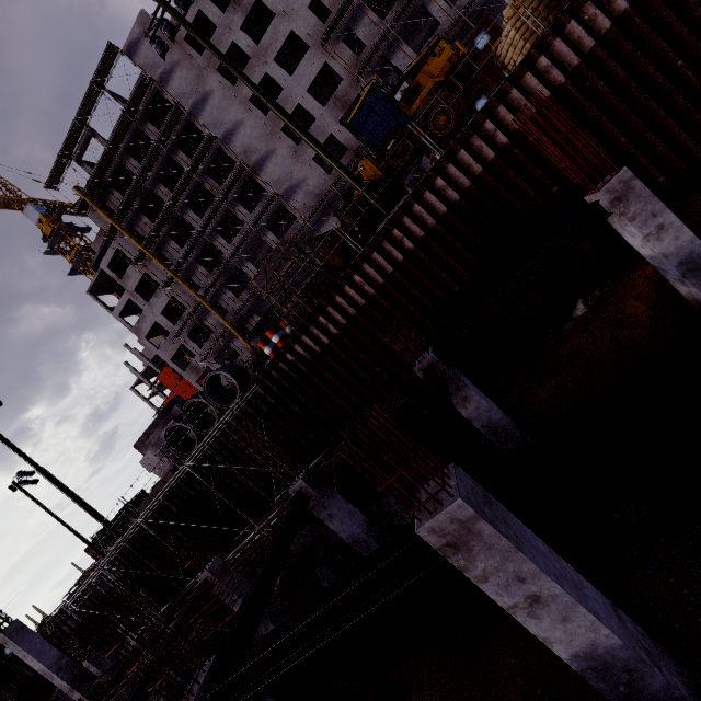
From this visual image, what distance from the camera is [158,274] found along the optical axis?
130ft

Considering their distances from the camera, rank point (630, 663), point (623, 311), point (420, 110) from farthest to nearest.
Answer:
point (420, 110)
point (623, 311)
point (630, 663)

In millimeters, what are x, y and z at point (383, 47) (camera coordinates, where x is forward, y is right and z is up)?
(30281, 2886, 26165)

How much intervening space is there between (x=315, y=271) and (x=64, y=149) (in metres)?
40.7

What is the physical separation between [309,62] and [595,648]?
40689mm

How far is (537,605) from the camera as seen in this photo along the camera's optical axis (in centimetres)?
351

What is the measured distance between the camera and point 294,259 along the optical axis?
1336cm

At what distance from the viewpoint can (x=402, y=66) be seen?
3042 cm

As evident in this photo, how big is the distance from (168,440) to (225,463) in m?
3.22

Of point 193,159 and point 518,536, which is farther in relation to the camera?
point 193,159

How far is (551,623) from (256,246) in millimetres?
41270

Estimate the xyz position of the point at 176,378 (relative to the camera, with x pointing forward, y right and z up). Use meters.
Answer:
(68.94, -34.15, -5.49)

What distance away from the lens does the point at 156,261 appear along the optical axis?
120 ft

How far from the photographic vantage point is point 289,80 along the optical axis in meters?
32.2

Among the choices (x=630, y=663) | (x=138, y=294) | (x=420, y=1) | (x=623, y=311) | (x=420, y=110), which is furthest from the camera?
(x=138, y=294)

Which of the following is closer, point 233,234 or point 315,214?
point 315,214

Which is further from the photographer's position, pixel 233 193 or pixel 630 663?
pixel 233 193

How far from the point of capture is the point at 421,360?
27.5 ft

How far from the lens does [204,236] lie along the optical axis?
35.7m

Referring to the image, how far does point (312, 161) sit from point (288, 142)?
2882mm

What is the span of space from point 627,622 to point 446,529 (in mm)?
2539

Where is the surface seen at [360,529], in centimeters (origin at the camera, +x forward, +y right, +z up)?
(978, 29, -500)

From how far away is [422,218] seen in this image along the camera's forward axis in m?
11.5
